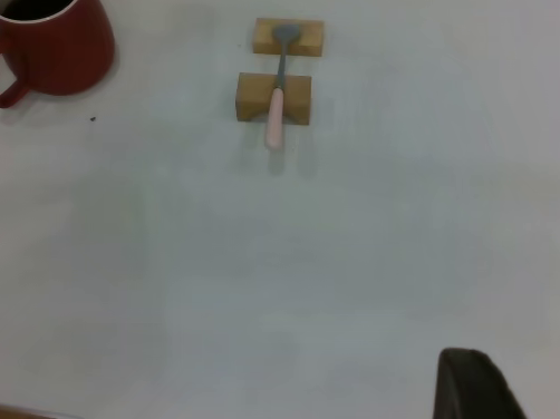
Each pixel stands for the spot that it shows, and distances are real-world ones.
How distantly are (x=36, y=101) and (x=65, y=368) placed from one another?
0.786 ft

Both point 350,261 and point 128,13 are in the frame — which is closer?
point 350,261

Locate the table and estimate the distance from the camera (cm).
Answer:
[354,271], 49.9 cm

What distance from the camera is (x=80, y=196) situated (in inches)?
20.95

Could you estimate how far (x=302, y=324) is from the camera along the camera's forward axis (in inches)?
18.84

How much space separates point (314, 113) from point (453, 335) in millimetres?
214

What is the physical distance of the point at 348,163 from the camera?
54.6cm

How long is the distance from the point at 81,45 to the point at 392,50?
26.5cm

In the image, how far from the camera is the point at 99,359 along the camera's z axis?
467mm

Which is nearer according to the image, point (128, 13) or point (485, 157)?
point (485, 157)

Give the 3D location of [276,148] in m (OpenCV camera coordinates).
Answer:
(-0.003, -0.047, 0.519)

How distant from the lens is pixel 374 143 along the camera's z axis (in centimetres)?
55.5

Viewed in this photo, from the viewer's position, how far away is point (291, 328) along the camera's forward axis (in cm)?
47.8

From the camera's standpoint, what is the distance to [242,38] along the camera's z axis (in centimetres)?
61.2

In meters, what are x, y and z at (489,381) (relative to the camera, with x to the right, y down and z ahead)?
(0.033, 0.027, 0.109)

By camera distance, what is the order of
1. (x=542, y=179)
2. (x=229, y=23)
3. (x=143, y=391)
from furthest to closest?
(x=229, y=23) → (x=542, y=179) → (x=143, y=391)

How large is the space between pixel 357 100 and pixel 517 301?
0.21m

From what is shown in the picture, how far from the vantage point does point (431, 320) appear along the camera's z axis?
0.48 meters
